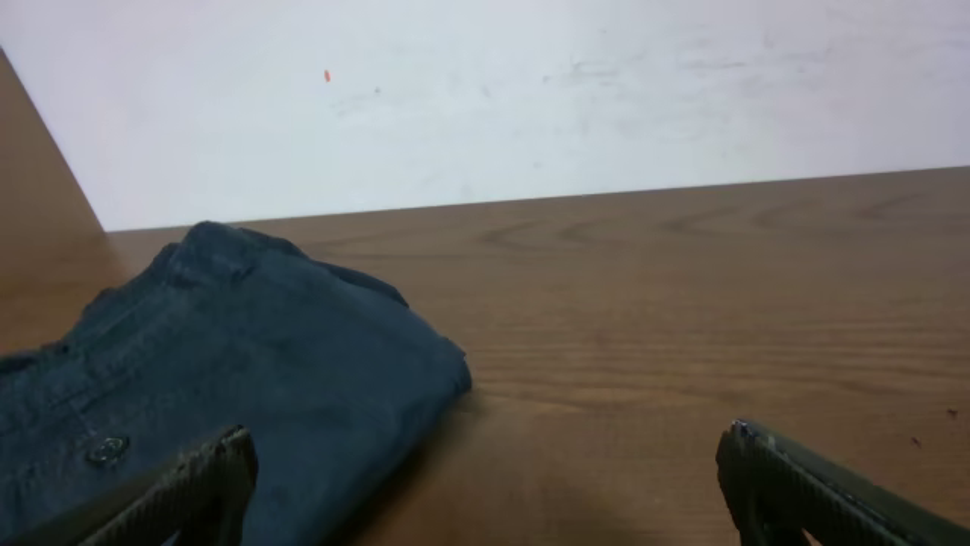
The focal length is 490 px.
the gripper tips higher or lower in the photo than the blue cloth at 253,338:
lower
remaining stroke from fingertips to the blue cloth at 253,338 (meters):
0.16
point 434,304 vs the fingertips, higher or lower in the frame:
higher
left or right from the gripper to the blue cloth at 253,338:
left
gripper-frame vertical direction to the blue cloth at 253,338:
down
